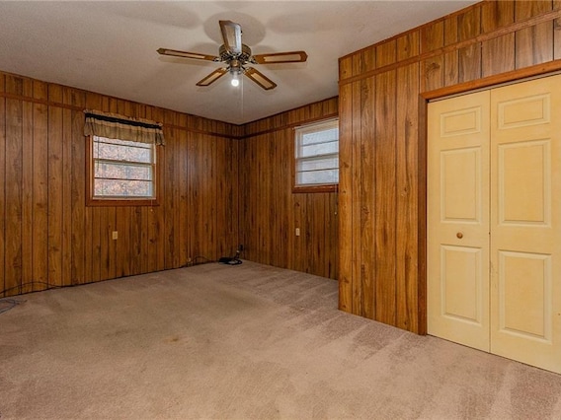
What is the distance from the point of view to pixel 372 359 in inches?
85.7

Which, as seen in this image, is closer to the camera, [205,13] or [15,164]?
[205,13]

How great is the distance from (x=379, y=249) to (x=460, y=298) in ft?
2.42

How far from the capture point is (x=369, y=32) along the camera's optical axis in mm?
2697

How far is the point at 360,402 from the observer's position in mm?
1707

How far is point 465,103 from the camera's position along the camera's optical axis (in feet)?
8.00

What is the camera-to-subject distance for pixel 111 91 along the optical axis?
13.4 ft

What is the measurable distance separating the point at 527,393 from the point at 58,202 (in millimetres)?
5014

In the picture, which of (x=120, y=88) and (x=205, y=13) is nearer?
(x=205, y=13)

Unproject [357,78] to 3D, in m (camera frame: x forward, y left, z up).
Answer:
(3.01, -0.76, 1.32)

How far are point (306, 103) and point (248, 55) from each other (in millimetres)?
2345

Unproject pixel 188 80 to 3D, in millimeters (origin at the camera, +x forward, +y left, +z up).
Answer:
(3739, 1163, 1630)

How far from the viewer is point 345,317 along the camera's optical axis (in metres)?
2.96

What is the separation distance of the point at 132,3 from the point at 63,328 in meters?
2.79

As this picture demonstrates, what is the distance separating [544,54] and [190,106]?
4293 mm

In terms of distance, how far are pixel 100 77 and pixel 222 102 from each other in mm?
1619

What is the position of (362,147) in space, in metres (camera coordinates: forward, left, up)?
(2.97, -0.81, 0.62)

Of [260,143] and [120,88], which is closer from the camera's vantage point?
[120,88]

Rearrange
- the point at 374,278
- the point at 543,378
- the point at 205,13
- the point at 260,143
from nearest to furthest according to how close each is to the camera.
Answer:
the point at 543,378 < the point at 205,13 < the point at 374,278 < the point at 260,143

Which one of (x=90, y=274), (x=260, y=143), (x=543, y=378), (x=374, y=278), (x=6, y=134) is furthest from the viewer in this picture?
(x=260, y=143)

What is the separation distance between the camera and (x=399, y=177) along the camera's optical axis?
8.90 feet

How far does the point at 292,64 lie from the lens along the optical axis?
10.8 ft

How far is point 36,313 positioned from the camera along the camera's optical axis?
299 cm
